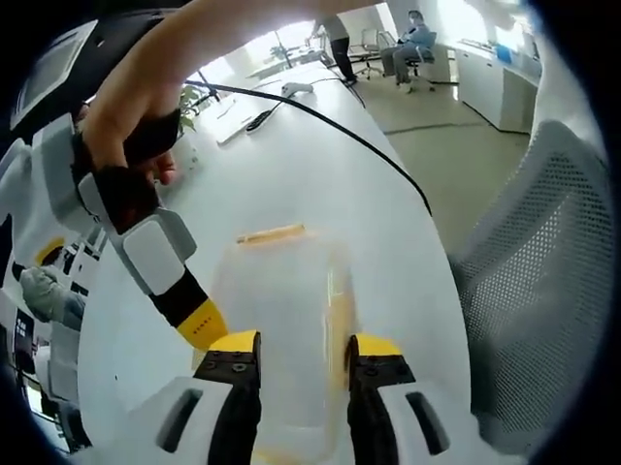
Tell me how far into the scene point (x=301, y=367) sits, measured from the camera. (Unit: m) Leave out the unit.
0.161
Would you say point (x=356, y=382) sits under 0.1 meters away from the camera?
Yep.
